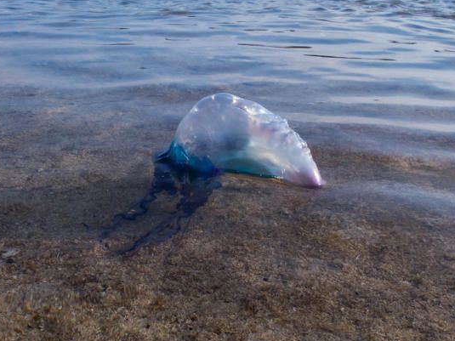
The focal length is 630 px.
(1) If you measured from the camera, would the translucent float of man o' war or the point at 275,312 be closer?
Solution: point at 275,312
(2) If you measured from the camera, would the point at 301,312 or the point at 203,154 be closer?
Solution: point at 301,312
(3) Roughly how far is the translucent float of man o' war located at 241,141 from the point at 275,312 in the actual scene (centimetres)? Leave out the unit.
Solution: 25.9
